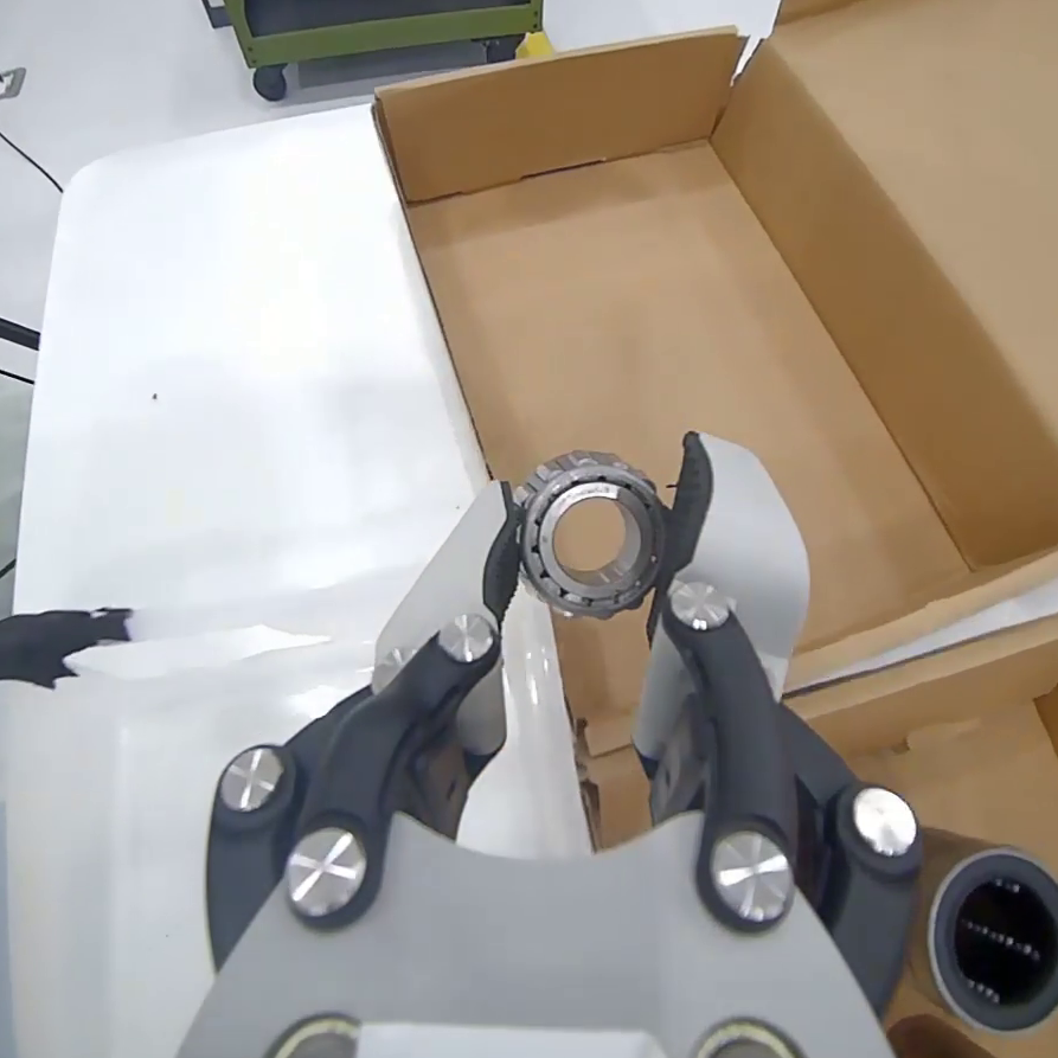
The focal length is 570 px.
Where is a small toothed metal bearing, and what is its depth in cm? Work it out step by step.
Location: (575, 479)
Edge pixels: (587, 451), (598, 618)
Span in pixels = sqrt((598 - 587)^2 + (618 - 451)^2) = 167 px
Physical span ≈ 3.7 cm
Depth = focal length * physical span / span in pixels = 570 * 3.7 / 167 = 12.6 cm
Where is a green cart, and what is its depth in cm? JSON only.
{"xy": [342, 0], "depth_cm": 113.4}
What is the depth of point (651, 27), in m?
1.354
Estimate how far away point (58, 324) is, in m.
0.301
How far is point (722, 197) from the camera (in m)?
0.336
